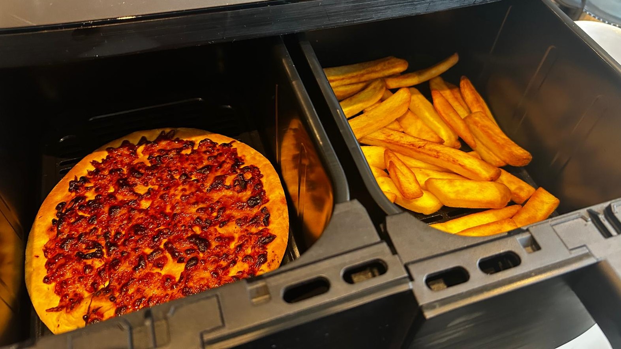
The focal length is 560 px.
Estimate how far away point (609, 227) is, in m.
0.289
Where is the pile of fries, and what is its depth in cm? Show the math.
Pixel: (435, 146)
Edge pixels: (338, 66), (532, 223)
Size in pixels = √((532 − 338)² + (223 − 66)²) = 250 px
Actual size ≈ 18.3 cm
Depth = focal length × actual size ÷ size in pixels = 560 × 18.3 ÷ 250 = 41.0 cm
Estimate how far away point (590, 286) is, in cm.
28.7
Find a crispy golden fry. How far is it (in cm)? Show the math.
Pixel: (433, 153)
Edge pixels: (363, 137), (499, 175)
Size in pixels = √((499 − 363)² + (175 − 137)²) = 141 px
Actual size ≈ 10.1 cm
Depth = focal length × actual size ÷ size in pixels = 560 × 10.1 ÷ 141 = 40.1 cm
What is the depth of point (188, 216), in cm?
39.0
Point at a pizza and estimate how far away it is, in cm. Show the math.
Pixel: (152, 225)
Edge pixels: (25, 273), (279, 178)
Size in pixels = √((279 − 25)² + (273 − 178)²) = 271 px
Actual size ≈ 18.5 cm
Depth = focal length × actual size ÷ size in pixels = 560 × 18.5 ÷ 271 = 38.2 cm
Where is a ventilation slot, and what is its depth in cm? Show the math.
Pixel: (306, 290)
Edge pixels: (282, 297), (329, 282)
Size in pixels = √((329 − 282)² + (297 − 282)²) = 49 px
Actual size ≈ 2.8 cm
Depth = focal length × actual size ÷ size in pixels = 560 × 2.8 ÷ 49 = 32.0 cm
